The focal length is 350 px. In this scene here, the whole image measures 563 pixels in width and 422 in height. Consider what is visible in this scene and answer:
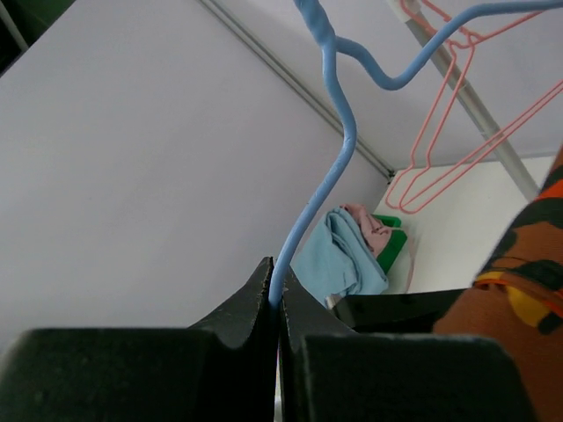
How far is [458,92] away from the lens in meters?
0.455

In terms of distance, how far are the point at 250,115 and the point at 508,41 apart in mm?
597

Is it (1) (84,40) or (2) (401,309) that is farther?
(1) (84,40)

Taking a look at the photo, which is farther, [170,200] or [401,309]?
[170,200]

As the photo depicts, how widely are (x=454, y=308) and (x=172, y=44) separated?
0.892 meters

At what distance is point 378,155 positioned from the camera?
1088mm

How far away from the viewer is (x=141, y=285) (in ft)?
2.788

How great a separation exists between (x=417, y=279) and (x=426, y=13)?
52.1 centimetres

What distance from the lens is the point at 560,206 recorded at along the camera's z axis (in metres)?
0.197

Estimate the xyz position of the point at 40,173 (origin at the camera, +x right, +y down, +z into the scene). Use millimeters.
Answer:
(-531, -89, 753)

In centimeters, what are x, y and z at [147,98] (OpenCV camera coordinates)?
(-32.7, -28.3, 83.5)

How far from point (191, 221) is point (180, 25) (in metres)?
0.495

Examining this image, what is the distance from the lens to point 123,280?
83.2 cm

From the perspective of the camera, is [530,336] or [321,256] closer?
[530,336]

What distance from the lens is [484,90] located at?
26.22 inches

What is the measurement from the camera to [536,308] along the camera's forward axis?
0.552 ft

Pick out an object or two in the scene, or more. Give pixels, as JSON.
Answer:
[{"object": "blue hanger", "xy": [346, 151]}]

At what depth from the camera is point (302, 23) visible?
2.562 ft
